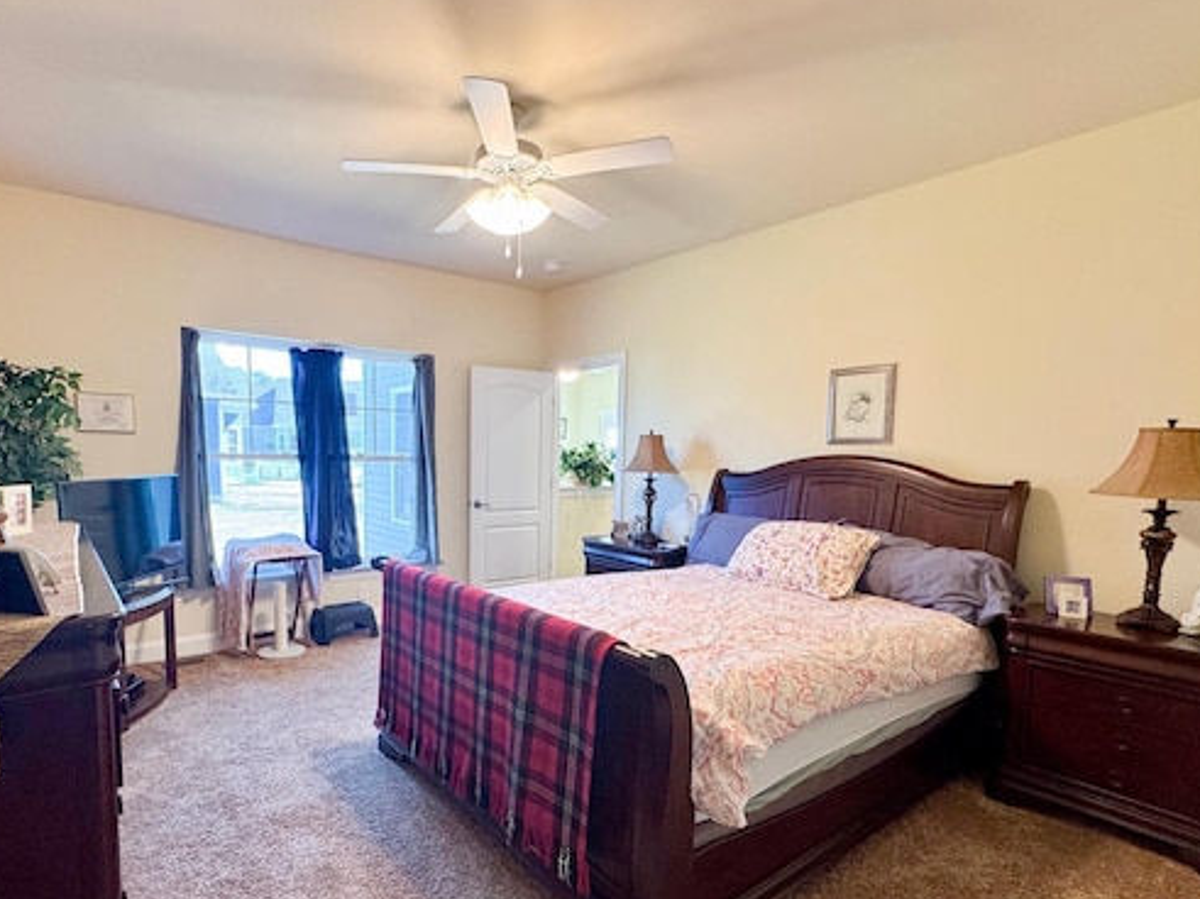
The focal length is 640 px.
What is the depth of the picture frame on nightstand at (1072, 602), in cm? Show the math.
Endpoints: (1069, 576), (1069, 621)
True size ≈ 17.9 cm
Size in pixels = 621 − 576 = 45 px
Depth = focal length × true size ÷ size in pixels = 640 × 17.9 ÷ 45 = 254.6 cm
